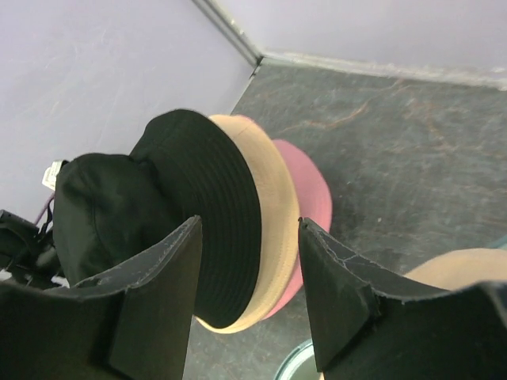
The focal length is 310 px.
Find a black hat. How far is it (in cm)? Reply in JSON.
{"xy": [119, 202], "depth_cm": 25.0}
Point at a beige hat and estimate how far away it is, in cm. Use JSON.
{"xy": [263, 157], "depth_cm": 34.1}
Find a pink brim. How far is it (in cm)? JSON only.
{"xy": [312, 189], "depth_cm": 36.8}
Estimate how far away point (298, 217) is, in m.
0.33
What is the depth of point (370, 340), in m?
0.06
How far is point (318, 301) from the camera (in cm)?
10.2
